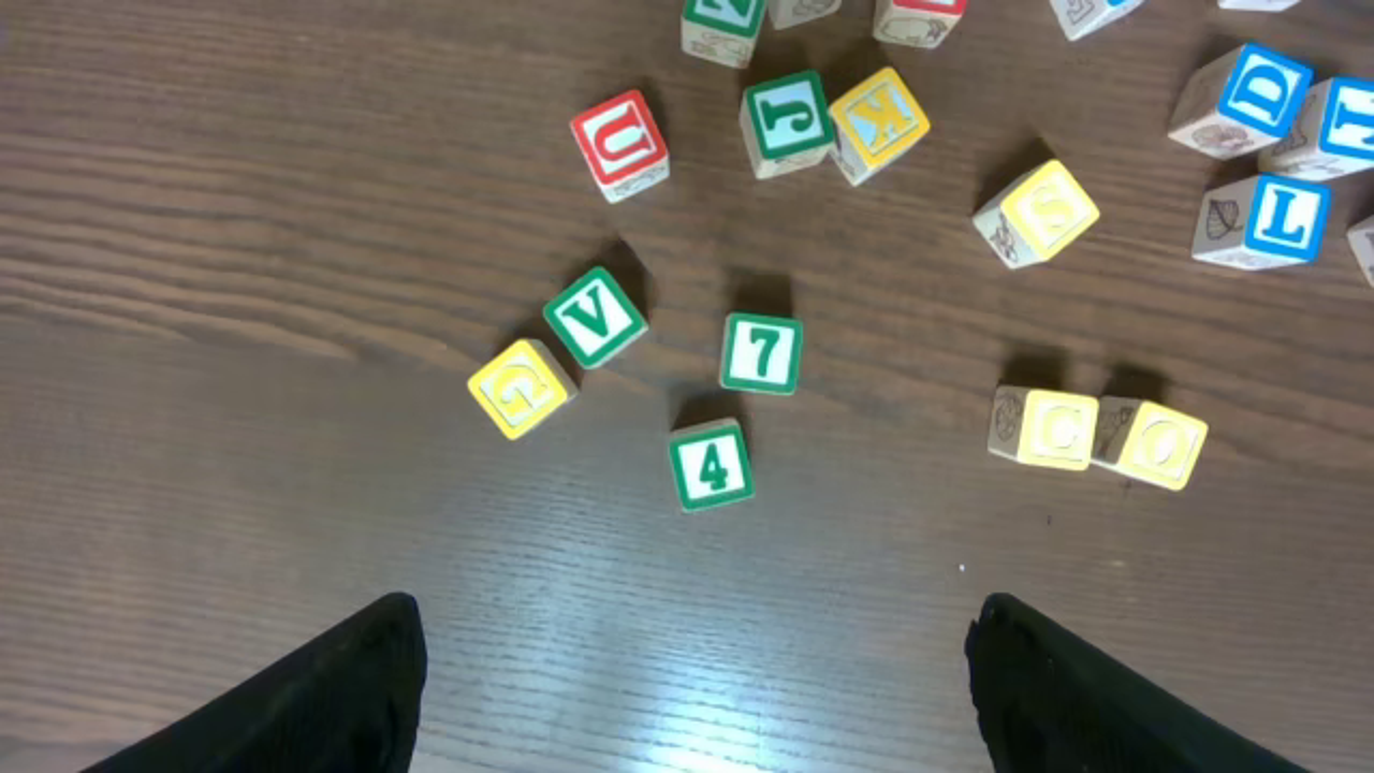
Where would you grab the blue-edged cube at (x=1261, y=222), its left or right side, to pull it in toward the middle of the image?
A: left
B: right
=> A
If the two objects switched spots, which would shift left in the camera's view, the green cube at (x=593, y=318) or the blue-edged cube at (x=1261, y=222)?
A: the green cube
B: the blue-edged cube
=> B
